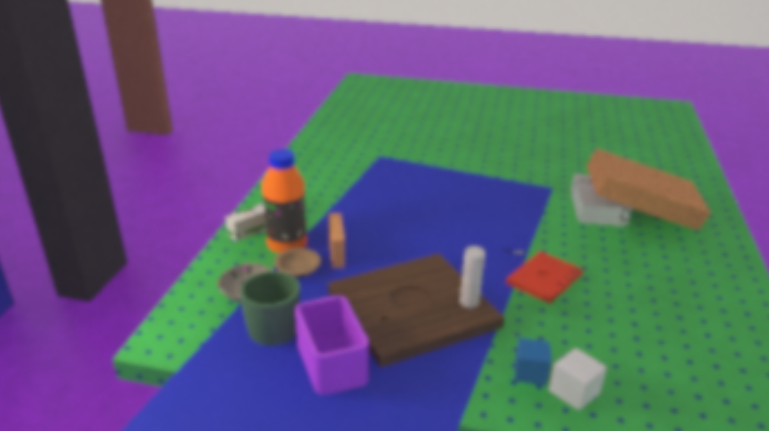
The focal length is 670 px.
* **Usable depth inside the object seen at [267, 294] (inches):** 2
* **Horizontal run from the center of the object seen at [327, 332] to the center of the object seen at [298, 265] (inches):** 7
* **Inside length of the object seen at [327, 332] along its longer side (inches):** 3
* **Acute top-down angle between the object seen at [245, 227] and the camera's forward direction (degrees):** 49
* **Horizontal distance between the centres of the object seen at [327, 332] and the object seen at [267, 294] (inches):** 3
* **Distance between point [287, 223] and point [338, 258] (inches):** 3
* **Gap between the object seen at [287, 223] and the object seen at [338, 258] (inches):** 1
